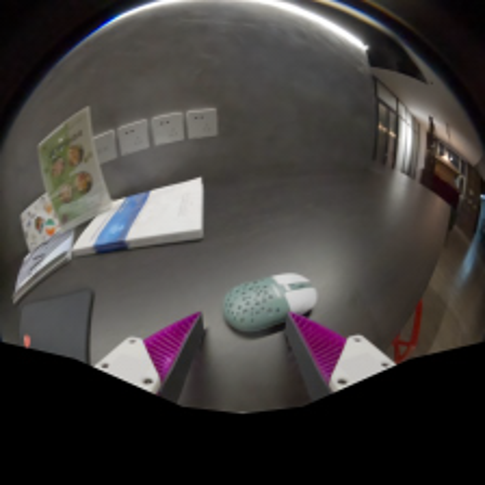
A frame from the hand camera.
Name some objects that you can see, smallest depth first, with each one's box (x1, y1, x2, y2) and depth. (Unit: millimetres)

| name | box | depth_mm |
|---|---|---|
| green and white computer mouse | [223, 273, 318, 331] | 184 |
| white booklet | [74, 178, 204, 255] | 357 |
| white wall socket | [93, 130, 117, 165] | 364 |
| white wall socket | [117, 119, 149, 156] | 398 |
| white wall socket | [152, 113, 184, 145] | 430 |
| white wall socket | [186, 108, 219, 139] | 462 |

